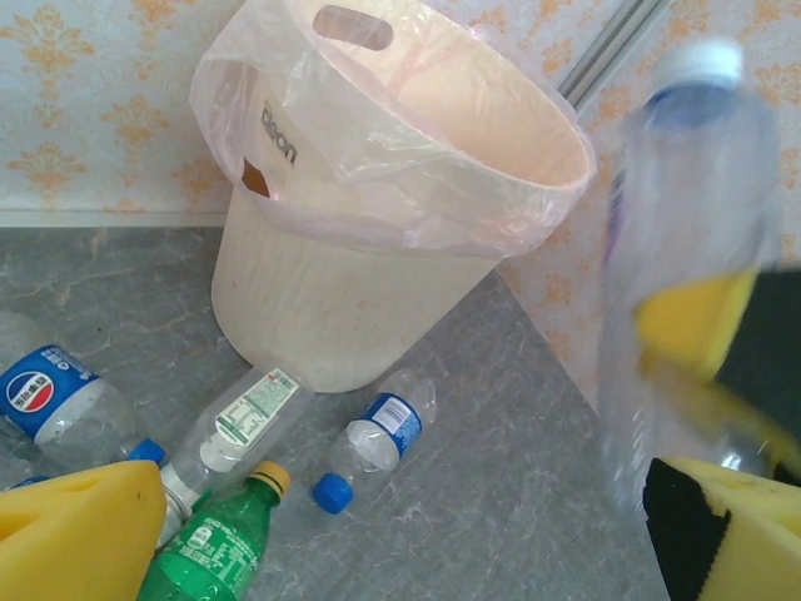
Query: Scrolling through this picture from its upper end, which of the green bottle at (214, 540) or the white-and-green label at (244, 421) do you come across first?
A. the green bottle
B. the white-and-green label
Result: B
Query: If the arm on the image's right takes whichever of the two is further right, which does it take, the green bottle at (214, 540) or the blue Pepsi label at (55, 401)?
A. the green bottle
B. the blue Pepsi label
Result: A
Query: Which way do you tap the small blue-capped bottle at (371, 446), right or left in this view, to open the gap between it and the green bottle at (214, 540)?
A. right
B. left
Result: A
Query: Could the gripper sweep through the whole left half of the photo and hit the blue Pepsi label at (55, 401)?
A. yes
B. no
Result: A
